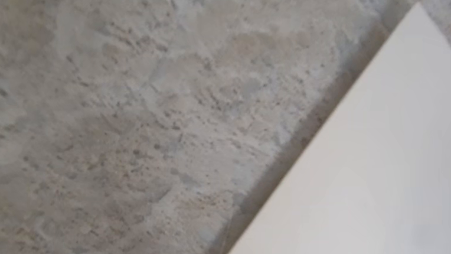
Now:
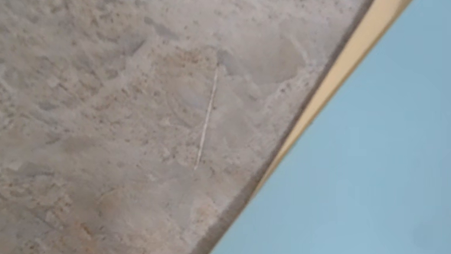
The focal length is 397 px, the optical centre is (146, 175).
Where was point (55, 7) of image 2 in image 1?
[91, 165]
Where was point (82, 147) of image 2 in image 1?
out of view
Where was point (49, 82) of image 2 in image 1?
[81, 230]
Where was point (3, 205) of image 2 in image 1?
out of view
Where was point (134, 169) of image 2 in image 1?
out of view
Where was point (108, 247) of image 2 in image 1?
out of view
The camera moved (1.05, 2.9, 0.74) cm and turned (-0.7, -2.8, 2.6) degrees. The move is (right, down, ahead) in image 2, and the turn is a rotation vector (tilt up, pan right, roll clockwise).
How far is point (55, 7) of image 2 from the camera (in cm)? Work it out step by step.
Match in image 1: (91, 165)
Lens distortion: small, but non-square pixels can throw off triangulation
Depth ≈ 8.0 cm
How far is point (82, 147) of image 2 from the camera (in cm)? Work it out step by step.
Match in image 1: out of view, so can't triangulate
Depth ≈ 8.7 cm
